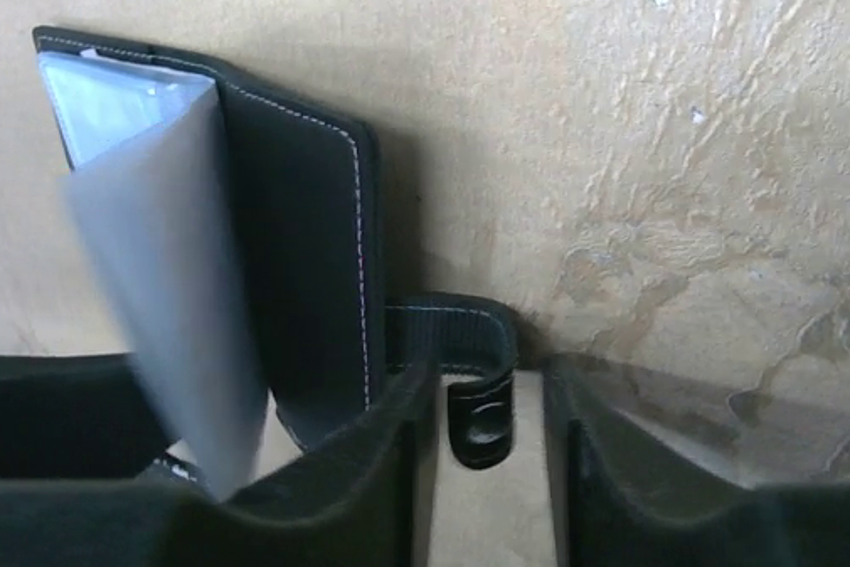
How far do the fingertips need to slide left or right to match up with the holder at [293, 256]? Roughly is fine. Left: 5 centimetres.
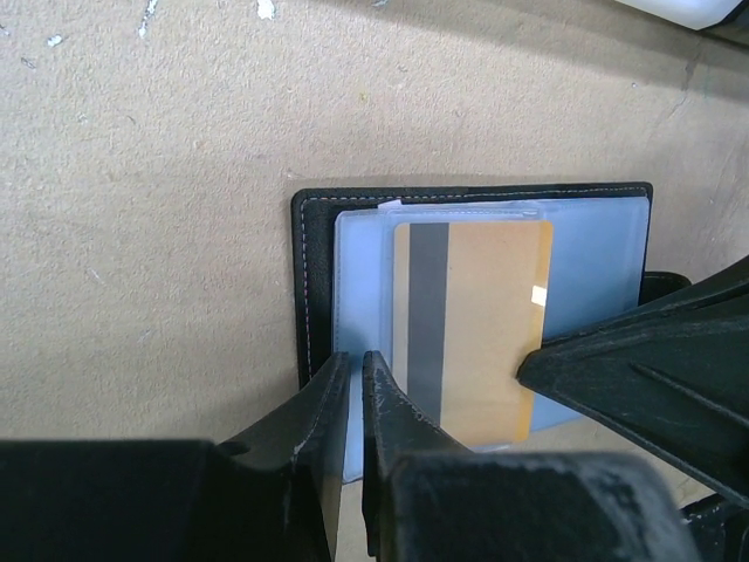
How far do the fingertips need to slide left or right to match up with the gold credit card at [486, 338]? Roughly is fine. Right: 5 centimetres.
